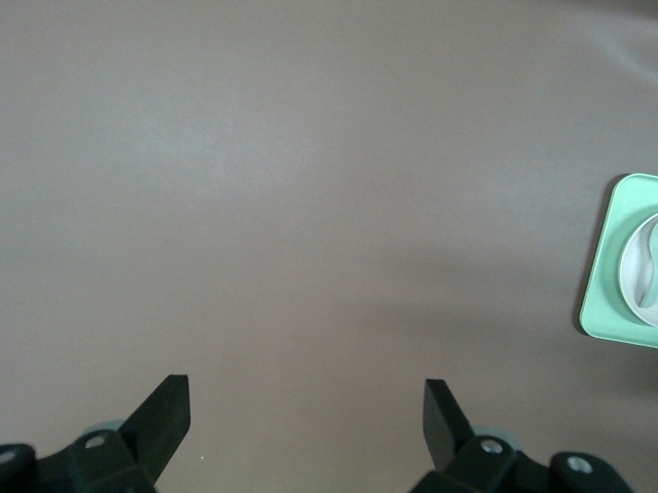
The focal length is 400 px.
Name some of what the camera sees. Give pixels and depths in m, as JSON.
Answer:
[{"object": "tray", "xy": [607, 277], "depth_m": 0.630}]

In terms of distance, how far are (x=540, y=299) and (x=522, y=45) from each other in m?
0.394

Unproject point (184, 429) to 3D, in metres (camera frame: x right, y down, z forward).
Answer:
(-0.056, 0.067, 0.149)

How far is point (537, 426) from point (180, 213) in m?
0.686

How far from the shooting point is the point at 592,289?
633 mm

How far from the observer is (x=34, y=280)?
0.639 m

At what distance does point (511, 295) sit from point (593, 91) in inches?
13.21

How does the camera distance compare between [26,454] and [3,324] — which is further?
[3,324]

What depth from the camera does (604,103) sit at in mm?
605

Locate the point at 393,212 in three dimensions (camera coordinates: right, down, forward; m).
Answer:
(0.095, -0.061, 0.625)

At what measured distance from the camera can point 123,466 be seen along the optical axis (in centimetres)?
9.4

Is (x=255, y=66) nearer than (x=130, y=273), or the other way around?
(x=255, y=66)

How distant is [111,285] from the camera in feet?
2.100

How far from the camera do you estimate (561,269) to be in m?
0.635

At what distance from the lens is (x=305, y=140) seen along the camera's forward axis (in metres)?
0.613

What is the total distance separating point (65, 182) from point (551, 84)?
768mm

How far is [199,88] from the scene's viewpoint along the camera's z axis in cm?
60.3

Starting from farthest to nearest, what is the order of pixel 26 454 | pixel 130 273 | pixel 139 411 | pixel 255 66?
pixel 130 273, pixel 255 66, pixel 139 411, pixel 26 454
